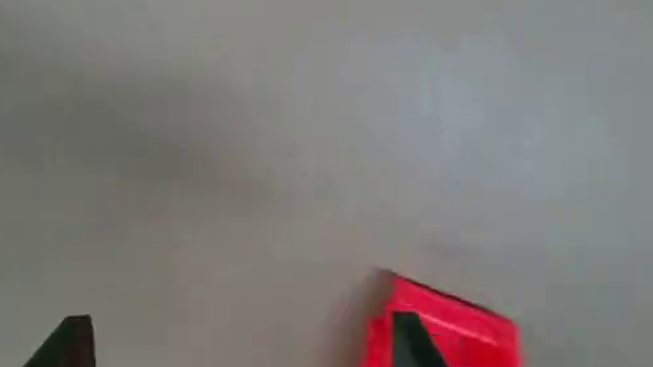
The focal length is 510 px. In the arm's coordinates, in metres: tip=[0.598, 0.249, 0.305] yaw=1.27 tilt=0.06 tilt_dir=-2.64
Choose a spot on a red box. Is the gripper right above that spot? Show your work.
Red box: at (476, 341)
Spot straight below the gripper: (280, 176)
Error right in the image ≈ 0.169 m
Error up in the image ≈ -0.143 m
Image right, in the arm's axes = (cos(yaw), sin(yaw)) = (cos(1.27), sin(1.27)) = (0.296, 0.955)
Image up, in the arm's axes = (-sin(yaw), cos(yaw)) = (-0.955, 0.296)
Move = error right × image right + error up × image up = 0.169 × (0.296, 0.955) + (-0.143) × (-0.955, 0.296) = (0.187, 0.119) m
Goal = tip + move = (0.598, 0.249) + (0.187, 0.119) = (0.785, 0.368) m
Length of the move = √(0.187² + 0.119²) = 0.222 m
Lined up (within 0.02 m)? 0.222 ≥ 0.02, so no
